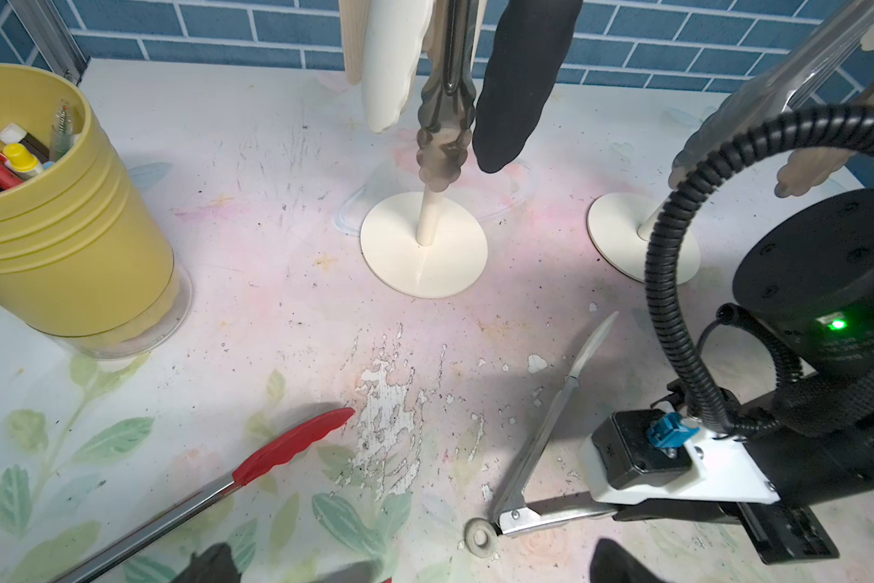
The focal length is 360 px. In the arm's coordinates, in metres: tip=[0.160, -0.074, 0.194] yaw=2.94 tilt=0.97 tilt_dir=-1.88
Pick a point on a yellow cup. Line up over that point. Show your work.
Yellow cup: at (61, 245)
Where the gripper would land: (374, 546)
Gap right in the picture ≈ -0.187 m
Gap up in the picture ≈ 0.142 m
Picture right, in the arm's axes = (cos(yaw), sin(yaw)) = (cos(2.94), sin(2.94)) = (-0.980, 0.200)
Picture up, in the arm's axes = (-sin(yaw), cos(yaw)) = (-0.200, -0.980)
Move = gap right * picture right + gap up * picture up = -0.187 * (-0.980, 0.200) + 0.142 * (-0.200, -0.980) = (0.155, -0.177) m
Target = tip + move = (0.160, -0.074) + (0.155, -0.177) = (0.315, -0.251) m
Distance to move = sqrt(0.155^2 + (-0.177)^2) = 0.235 m
Lined up already (within 0.02 m)? 0.235 >= 0.02, so no
